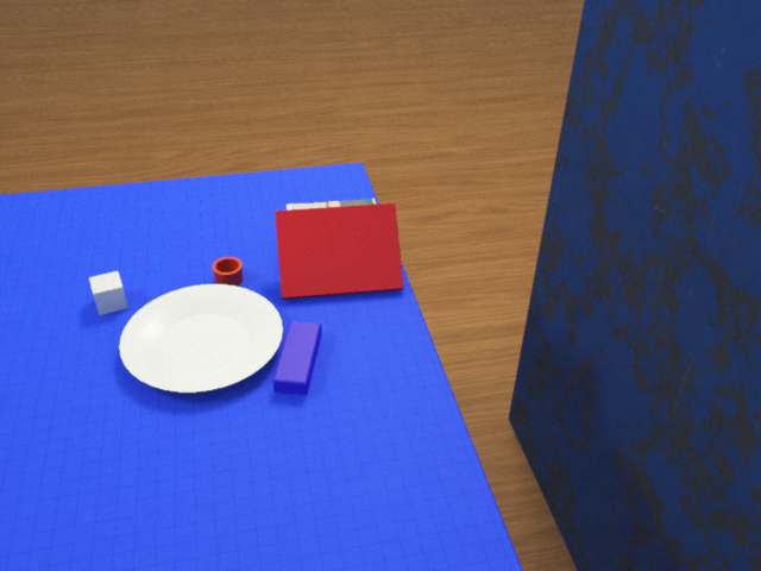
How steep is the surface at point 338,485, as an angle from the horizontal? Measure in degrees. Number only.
0
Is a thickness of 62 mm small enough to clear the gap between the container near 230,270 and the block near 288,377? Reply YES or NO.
YES
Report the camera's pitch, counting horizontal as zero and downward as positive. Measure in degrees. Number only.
38
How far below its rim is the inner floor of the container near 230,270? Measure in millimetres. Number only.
19
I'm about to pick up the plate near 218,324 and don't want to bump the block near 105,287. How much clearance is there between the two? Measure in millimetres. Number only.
29
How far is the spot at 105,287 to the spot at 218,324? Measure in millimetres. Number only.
127
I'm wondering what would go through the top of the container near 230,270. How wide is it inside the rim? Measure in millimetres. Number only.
26
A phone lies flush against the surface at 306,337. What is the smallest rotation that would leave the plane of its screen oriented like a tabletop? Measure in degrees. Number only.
0
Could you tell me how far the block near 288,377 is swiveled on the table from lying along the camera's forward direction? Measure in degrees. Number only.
5
